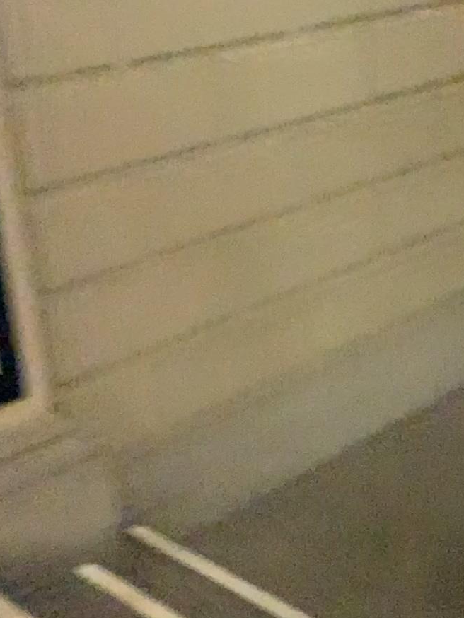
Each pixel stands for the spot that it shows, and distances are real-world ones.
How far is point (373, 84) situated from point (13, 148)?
1.38 m

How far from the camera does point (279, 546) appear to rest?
350 cm

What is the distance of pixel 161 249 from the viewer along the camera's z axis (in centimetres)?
335

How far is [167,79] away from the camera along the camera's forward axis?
3224 millimetres

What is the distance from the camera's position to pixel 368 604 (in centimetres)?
315

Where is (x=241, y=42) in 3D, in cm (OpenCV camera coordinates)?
(3, -80, 337)

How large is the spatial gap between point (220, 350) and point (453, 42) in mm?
1433

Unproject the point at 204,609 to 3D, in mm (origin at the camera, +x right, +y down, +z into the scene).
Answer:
(-68, 766, 2954)

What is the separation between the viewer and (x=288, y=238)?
3.69 meters

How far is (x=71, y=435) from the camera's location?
3.04 metres

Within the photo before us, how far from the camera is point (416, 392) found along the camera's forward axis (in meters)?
4.27

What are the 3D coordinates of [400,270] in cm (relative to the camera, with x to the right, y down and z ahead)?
(61, -14, 410)

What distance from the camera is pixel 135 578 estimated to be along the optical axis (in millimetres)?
3048

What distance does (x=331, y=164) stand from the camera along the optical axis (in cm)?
374
